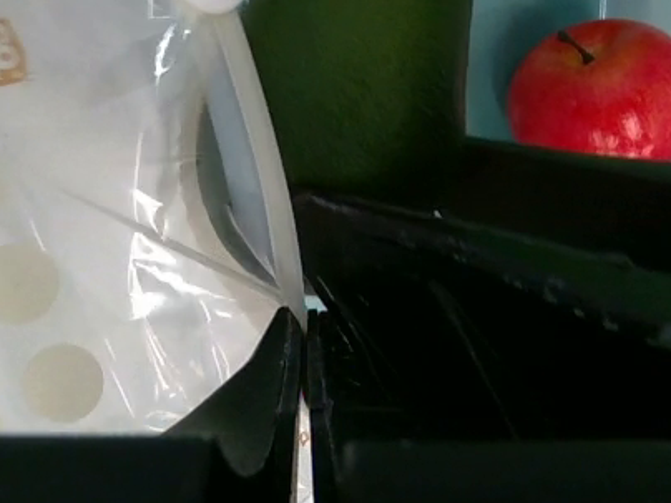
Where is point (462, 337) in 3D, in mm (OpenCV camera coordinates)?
(22, 15, 114)

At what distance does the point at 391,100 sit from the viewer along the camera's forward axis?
126 mm

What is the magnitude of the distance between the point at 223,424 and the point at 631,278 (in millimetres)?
64

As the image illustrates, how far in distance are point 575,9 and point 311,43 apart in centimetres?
25.1

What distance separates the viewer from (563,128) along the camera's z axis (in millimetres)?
282

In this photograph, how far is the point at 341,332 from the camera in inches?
4.96

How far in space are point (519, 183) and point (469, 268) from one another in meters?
0.05

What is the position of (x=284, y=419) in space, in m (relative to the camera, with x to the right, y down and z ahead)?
(-0.007, 0.022, 0.085)

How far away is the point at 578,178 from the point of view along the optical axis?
0.15 meters

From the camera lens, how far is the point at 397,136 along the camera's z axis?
0.13 m

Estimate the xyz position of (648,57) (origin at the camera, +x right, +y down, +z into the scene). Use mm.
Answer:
(132, -82, 272)

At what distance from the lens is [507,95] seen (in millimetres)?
309

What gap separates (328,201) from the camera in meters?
0.13

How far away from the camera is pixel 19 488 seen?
31 mm

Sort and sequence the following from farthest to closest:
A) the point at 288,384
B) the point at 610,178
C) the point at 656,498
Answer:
the point at 610,178 > the point at 288,384 > the point at 656,498

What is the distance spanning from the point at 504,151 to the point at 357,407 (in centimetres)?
8.9

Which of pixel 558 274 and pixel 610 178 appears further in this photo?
pixel 610 178

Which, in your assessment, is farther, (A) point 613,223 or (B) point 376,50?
(A) point 613,223

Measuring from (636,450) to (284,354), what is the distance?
0.263ft

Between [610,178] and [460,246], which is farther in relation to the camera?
[610,178]

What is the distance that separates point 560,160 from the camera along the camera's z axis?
0.491 ft

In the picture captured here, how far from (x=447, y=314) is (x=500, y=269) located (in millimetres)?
15

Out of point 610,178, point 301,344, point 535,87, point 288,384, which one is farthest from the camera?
point 535,87
